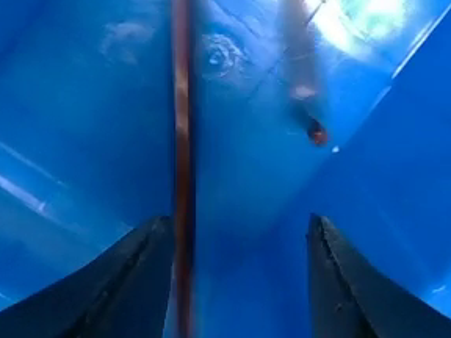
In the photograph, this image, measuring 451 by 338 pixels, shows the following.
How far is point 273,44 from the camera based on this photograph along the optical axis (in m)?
0.238

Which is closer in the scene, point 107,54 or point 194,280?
point 107,54

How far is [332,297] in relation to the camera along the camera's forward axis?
101mm

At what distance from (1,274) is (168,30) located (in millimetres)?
108

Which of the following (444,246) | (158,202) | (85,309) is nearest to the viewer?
(85,309)

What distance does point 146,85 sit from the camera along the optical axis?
241 millimetres

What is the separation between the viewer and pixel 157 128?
247 mm

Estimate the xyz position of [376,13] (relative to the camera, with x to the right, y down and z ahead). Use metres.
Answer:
(0.059, -0.061, 0.235)

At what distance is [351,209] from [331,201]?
1.7cm

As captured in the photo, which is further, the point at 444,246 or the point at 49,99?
the point at 49,99

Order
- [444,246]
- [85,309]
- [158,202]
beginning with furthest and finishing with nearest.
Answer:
[158,202], [444,246], [85,309]

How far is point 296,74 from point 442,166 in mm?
78

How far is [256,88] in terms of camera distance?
243 millimetres

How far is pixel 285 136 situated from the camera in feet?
0.822

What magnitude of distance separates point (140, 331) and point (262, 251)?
5.93 inches

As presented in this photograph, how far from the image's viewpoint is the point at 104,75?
23.9 cm

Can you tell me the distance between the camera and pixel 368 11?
235 millimetres

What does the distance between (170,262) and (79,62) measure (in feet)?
0.379

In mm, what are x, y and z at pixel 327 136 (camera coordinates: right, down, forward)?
(42, -13, 251)

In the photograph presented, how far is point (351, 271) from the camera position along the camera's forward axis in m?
0.105

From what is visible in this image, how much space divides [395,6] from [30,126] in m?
0.150

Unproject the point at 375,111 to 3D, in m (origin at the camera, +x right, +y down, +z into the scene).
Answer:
(0.061, -0.023, 0.247)

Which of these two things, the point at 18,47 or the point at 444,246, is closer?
the point at 444,246
